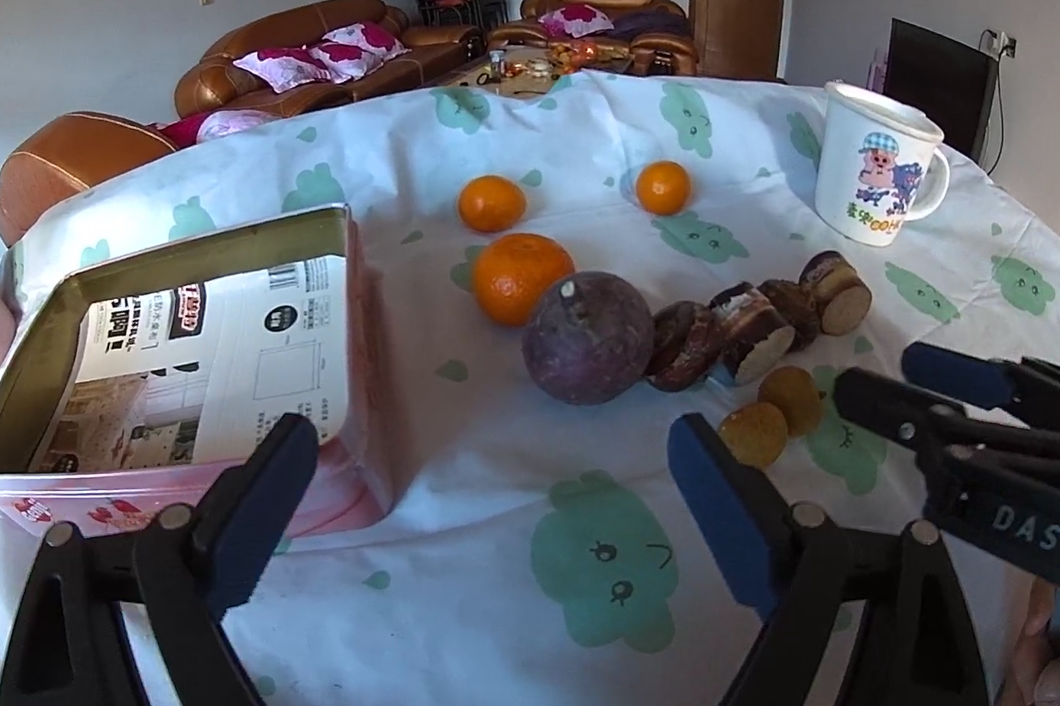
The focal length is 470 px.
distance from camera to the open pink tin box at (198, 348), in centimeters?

21.1

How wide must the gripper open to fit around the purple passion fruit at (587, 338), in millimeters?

46

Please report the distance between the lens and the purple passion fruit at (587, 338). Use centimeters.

15.3

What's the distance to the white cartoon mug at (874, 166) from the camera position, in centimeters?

22.0

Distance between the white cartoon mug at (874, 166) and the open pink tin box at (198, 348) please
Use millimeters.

419

